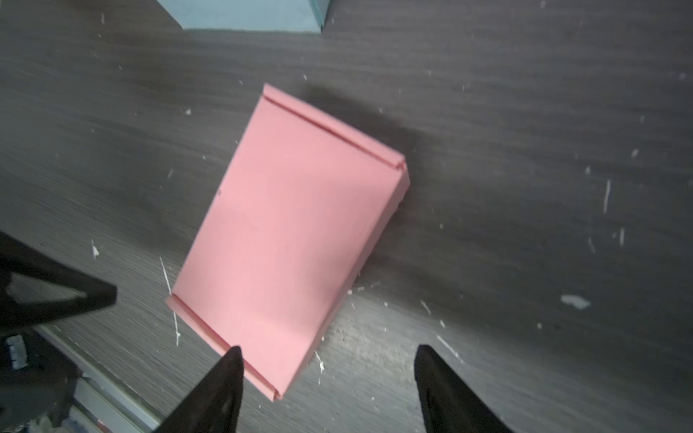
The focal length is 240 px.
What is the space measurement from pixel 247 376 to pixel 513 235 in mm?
181

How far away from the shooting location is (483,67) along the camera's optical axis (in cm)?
16.3

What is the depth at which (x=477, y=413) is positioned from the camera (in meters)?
0.06

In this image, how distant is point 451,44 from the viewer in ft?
0.55

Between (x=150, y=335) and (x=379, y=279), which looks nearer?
(x=379, y=279)

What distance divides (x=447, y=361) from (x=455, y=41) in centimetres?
19.5

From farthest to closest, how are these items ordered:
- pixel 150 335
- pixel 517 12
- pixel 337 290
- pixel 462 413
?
pixel 150 335
pixel 517 12
pixel 337 290
pixel 462 413

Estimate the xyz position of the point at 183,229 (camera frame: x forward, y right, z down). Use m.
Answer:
(0.217, -0.152, 0.012)

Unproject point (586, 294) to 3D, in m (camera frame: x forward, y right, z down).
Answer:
(0.143, 0.132, 0.041)

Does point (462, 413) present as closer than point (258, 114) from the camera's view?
Yes

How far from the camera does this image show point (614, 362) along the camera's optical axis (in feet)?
0.46

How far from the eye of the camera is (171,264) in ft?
0.72

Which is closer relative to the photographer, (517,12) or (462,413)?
(462,413)

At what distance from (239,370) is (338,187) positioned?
0.09 metres

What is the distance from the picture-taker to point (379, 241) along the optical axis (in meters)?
0.17

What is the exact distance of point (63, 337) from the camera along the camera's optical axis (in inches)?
9.95

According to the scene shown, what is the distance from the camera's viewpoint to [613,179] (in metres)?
0.14

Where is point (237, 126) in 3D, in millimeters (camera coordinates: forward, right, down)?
(207, -95, -74)

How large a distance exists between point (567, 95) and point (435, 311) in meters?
0.14

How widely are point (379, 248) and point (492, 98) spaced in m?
0.11

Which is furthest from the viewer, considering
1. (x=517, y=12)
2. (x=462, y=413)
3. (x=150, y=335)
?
(x=150, y=335)

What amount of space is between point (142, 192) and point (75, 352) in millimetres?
187

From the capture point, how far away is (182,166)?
0.22m
